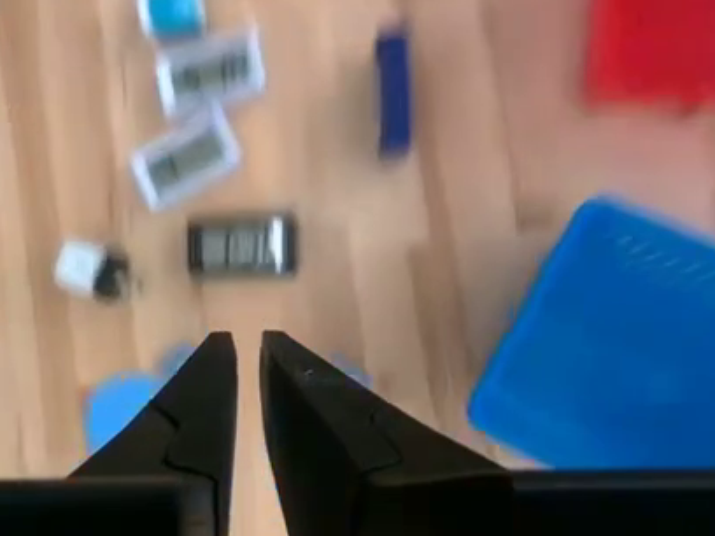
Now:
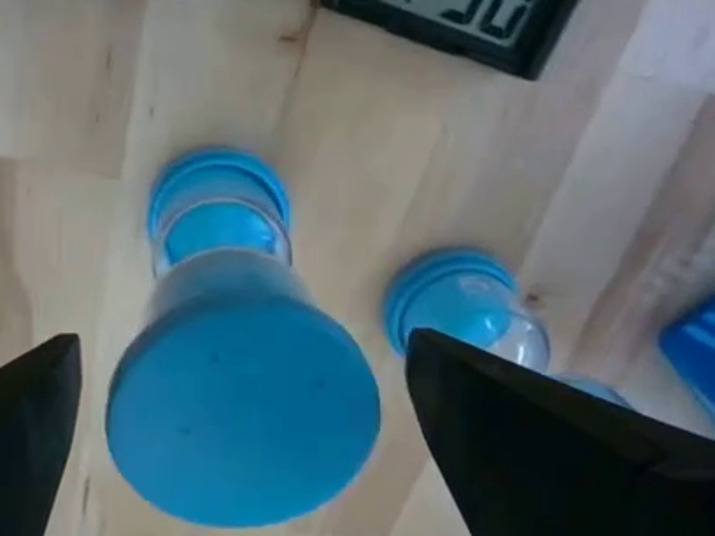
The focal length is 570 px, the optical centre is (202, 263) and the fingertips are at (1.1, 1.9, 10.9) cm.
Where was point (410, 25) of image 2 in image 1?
[237, 272]
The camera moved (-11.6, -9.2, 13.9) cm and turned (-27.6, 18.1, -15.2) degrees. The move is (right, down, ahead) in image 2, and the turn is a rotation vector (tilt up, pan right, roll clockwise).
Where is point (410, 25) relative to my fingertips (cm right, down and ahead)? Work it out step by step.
Match in image 1: (237, 272)
Lens distortion: small
Without the rotation = (237, 272) rotated by (27.6, -18.1, 15.2) degrees = (82, -43)
Parallax in x = 82 - 410 = -328 px
Pixels from centre = 82 - 202 = -120 px
Depth = (focal length × move right - pixels from centre × move ahead) / parallax = (570 × (-11.6) - (-120) × 13.9) / (-328) = (-6612 - (-1668)) / (-328) = -4944 / (-328) = 15.1 cm
Right of the camera = (x - centre x) × depth / focal length = (410 - 202) × 15.1 / 570 = 5.5 cm
Down from the camera = (y - centre y) × depth / focal length = (25 - 263) × 15.1 / 570 = -6.3 cm
Offset = (right, down, depth) - fingertips = (5.5, -6.3, 15.1) - (1.1, 1.9, 10.9) = (4.4, -8.2, 4.2) cm
Would the fingertips close on that exact spot? no
